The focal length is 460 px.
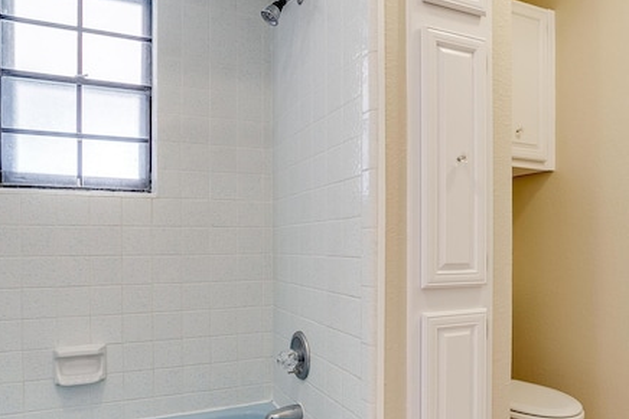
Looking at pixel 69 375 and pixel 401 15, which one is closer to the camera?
pixel 401 15

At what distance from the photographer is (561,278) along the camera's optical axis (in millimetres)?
2299

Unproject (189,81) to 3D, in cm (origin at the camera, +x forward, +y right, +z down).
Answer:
(200, -54, -54)

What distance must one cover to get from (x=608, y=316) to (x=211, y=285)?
1.80m

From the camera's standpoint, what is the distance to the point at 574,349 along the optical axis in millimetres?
2223

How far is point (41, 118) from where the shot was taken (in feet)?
6.15

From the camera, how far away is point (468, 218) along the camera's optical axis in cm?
138

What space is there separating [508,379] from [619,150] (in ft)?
4.07

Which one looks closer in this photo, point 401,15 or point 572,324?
point 401,15

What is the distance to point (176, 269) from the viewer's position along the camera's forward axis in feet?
6.32

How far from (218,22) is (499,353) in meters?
1.75

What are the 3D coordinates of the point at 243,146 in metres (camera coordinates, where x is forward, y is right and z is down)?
(2.07, -0.32, -0.28)

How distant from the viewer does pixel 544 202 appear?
7.91ft

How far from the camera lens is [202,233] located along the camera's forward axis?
198cm

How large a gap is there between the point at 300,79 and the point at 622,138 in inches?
57.0

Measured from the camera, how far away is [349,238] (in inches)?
55.3

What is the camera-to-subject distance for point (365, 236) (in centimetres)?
132

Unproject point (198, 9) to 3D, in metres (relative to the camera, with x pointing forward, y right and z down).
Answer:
(2.04, -0.50, -0.86)

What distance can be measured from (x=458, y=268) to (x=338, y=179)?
465 mm

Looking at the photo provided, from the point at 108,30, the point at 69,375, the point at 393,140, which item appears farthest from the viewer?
the point at 108,30

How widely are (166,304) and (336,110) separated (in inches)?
42.2

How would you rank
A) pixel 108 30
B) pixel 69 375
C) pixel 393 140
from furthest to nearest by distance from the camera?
pixel 108 30, pixel 69 375, pixel 393 140

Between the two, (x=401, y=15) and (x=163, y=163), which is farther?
(x=163, y=163)
